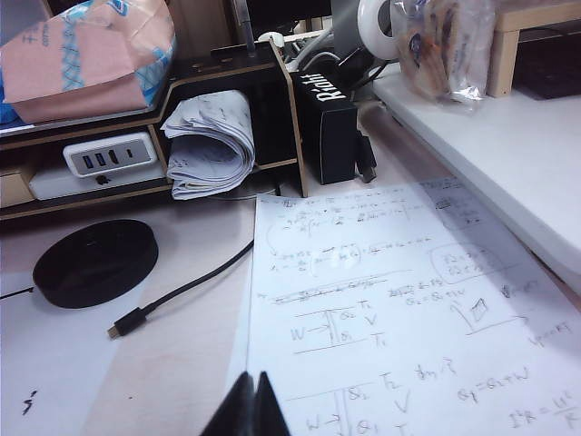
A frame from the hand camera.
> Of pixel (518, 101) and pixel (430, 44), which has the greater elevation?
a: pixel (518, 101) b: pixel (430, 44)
b
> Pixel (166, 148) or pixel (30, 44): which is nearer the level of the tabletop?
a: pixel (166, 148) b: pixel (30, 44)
a
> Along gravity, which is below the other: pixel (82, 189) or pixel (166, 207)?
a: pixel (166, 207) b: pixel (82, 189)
a
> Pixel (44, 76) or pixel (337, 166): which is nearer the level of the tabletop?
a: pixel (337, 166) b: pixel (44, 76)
a
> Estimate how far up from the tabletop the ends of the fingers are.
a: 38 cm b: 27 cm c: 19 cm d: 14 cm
d
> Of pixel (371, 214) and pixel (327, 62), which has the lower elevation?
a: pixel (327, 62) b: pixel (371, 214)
b
